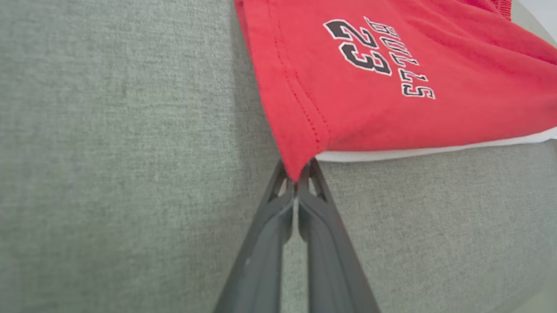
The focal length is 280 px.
<question>Taking the spot at (150,62) as the closer one, how much farther is the spot at (486,265)?</question>
<answer>2 inches</answer>
<question>For this photo, is the spot at (81,83) or the spot at (339,243) closer to the camera?</question>
<answer>The spot at (339,243)</answer>
<question>How far does the camera sit from the spot at (465,232)?</question>
<answer>6 inches</answer>
<question>The spot at (81,83) is how far from the spot at (452,266)?</question>
<answer>8 inches</answer>
